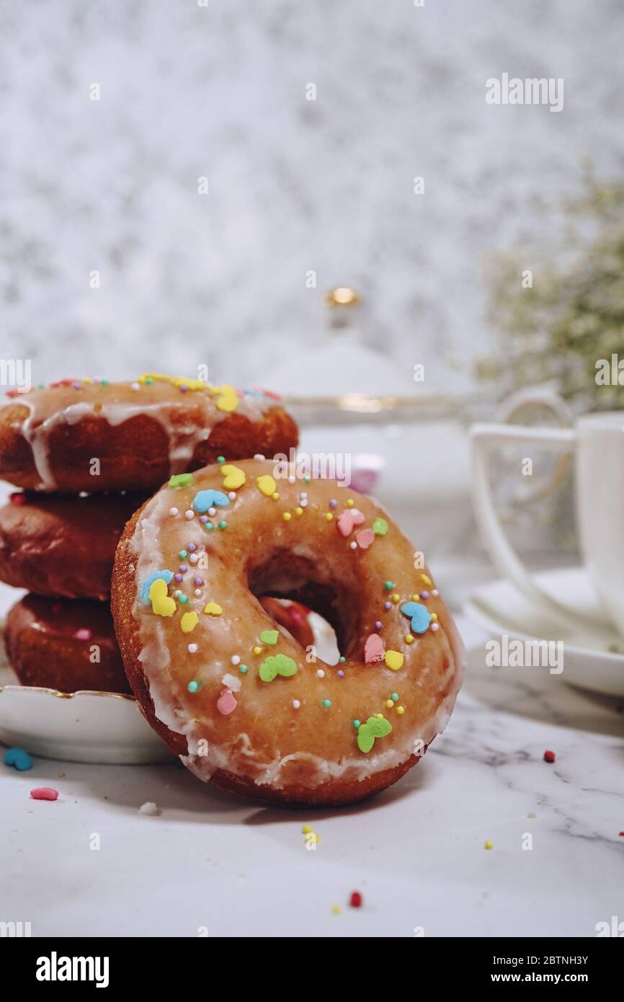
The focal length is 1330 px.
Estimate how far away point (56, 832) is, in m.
0.31
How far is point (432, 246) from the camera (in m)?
0.63
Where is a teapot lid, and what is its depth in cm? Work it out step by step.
Location: (341, 360)
Opposite edges: (274, 364), (411, 370)
Span in pixels = √((411 − 274)² + (370 − 364)²) = 137 px
Physical span ≈ 5.4 cm
Depth = focal length × physical span / span in pixels = 1330 × 5.4 / 137 = 52.4 cm
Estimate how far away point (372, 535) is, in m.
0.34
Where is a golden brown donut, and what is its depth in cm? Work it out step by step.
Location: (261, 667)
Opposite edges: (144, 505), (415, 760)
Span in pixels = √((415 − 144)² + (760 − 505)²) = 372 px
Physical span ≈ 9.0 cm
Depth = focal length × physical span / span in pixels = 1330 × 9.0 / 372 = 32.2 cm
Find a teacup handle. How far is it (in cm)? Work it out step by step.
Location: (491, 516)
Opposite edges: (501, 426), (551, 614)
Span in pixels = √((551 − 501)² + (614 − 426)²) = 195 px
Physical span ≈ 6.0 cm
Depth = focal length × physical span / span in pixels = 1330 × 6.0 / 195 = 40.9 cm
